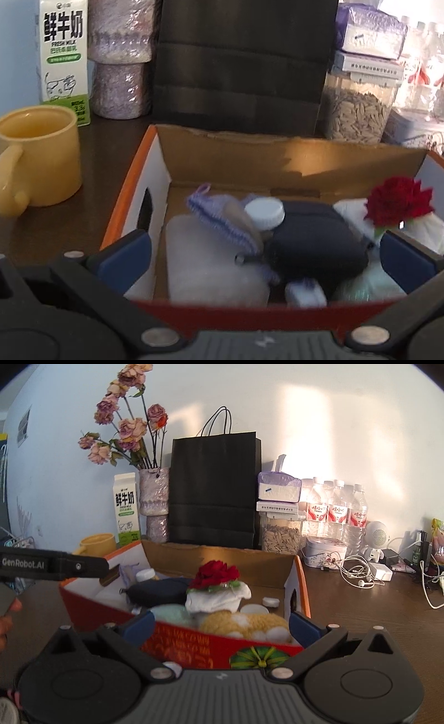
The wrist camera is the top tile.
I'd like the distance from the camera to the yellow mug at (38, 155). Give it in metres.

0.31 m

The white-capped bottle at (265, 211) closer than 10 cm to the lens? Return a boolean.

false

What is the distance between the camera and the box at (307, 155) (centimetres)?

38 cm

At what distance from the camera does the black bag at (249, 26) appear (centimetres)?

48 cm

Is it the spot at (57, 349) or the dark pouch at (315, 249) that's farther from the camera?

the dark pouch at (315, 249)

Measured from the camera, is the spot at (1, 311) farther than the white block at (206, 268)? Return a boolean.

false

